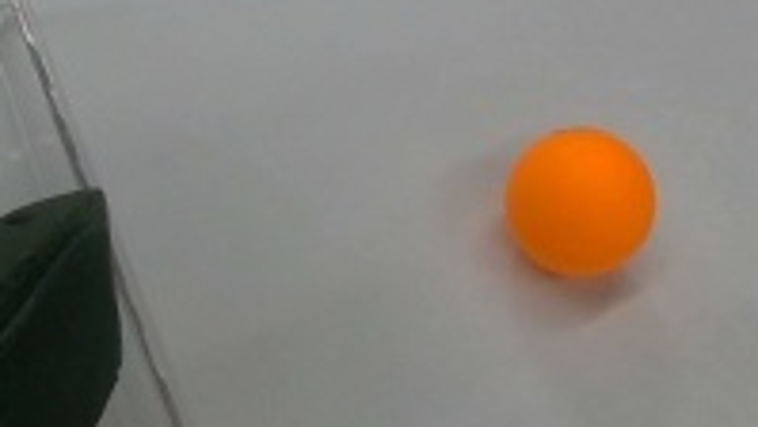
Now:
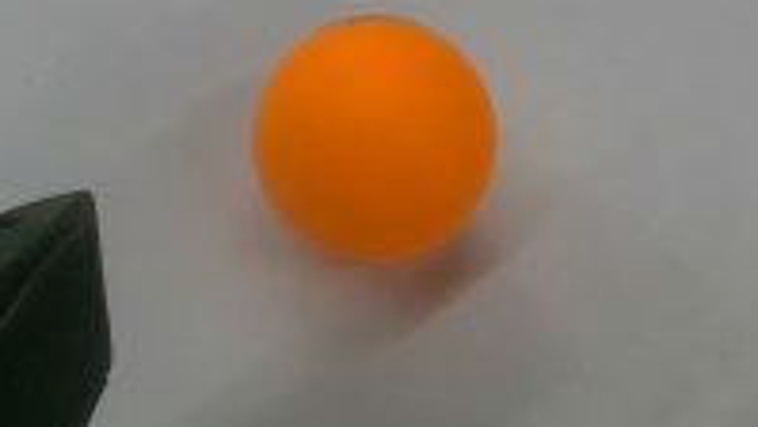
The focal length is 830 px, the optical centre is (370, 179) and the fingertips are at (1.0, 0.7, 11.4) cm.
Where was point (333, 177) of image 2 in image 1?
[559, 218]
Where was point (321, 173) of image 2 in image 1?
[545, 216]
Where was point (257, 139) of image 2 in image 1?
[508, 192]
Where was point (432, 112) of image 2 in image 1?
[617, 186]
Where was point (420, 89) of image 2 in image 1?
[612, 171]
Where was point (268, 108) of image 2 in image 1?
[517, 174]
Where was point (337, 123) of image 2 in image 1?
[565, 186]
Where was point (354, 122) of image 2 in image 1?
[575, 187]
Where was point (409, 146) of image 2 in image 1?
[607, 204]
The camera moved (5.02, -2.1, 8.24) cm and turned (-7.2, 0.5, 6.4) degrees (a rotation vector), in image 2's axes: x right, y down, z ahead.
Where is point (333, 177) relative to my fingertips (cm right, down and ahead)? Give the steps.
In image 1: (559, 218)
Lens distortion: small
Without the rotation = (559, 218) rotated by (7.2, -0.5, -6.4) degrees = (549, 93)
Parallax in x = 549 - 333 = 216 px
Pixels from centre = 549 - 370 = 179 px
Depth = (focal length × move right - pixels from centre × move ahead) / parallax = (830 × 5.02 - 179 × 8.24) / 216 = (4166.6 - 1474.96) / 216 = 2691.64 / 216 = 12.5 cm
Right of the camera = (x - centre x) × depth / focal length = (333 - 370) × 12.5 / 830 = -0.6 cm
Down from the camera = (y - centre y) × depth / focal length = (177 - 179) × 12.5 / 830 = 0.0 cm
Offset = (right, down, depth) - fingertips = (-0.6, 0.0, 12.5) - (1.0, 0.7, 11.4) = (-1.6, -0.7, 1.1) cm
Between the fingers? maybe
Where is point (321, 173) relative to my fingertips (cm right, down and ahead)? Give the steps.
In image 1: (545, 216)
Lens distortion: small
Without the rotation = (545, 216) rotated by (7.2, -0.5, -6.4) degrees = (535, 92)
Parallax in x = 535 - 321 = 214 px
Pixels from centre = 535 - 370 = 165 px
Depth = (focal length × move right - pixels from centre × move ahead) / parallax = (830 × 5.02 - 165 × 8.24) / 214 = (4166.6 - 1359.6) / 214 = 2807 / 214 = 13.1 cm
Right of the camera = (x - centre x) × depth / focal length = (321 - 370) × 13.1 / 830 = -0.8 cm
Down from the camera = (y - centre y) × depth / focal length = (173 - 179) × 13.1 / 830 = -0.1 cm
Offset = (right, down, depth) - fingertips = (-0.8, -0.1, 13.1) - (1.0, 0.7, 11.4) = (-1.8, -0.8, 1.7) cm
Between the fingers? no
